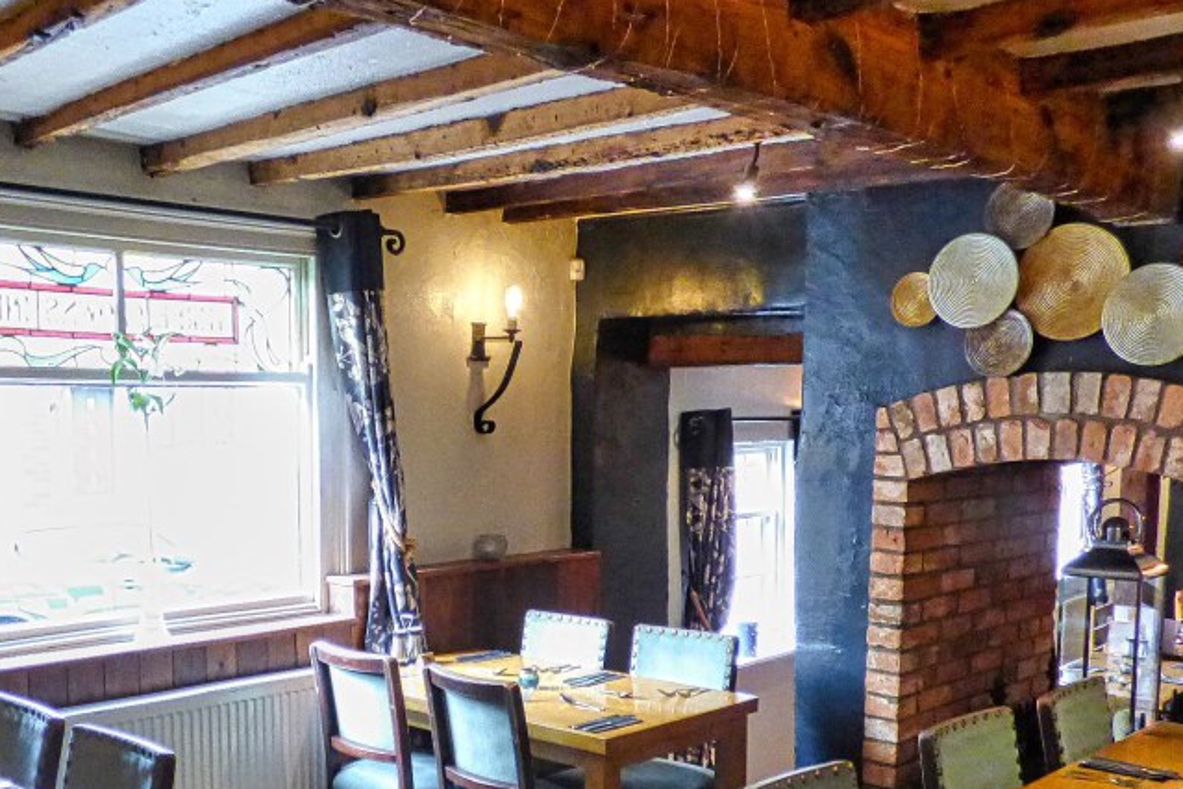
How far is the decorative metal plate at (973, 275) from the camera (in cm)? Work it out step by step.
Endpoints: (972, 232), (972, 330)
True size ≈ 30.0 cm
Size in pixels = 330 - 232 = 98 px
Focal length ≈ 1280 px
Distance from the camera = focal length × true size / size in pixels = 1280 × 30.0 / 98 = 391.8 cm
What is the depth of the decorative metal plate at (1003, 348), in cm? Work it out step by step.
Endpoints: (967, 361), (1033, 327)
True size ≈ 22.1 cm
Size in pixels = √((1033 - 967)² + (361 - 327)²) = 74 px
Distance from the camera = focal length × true size / size in pixels = 1280 × 22.1 / 74 = 382.3 cm
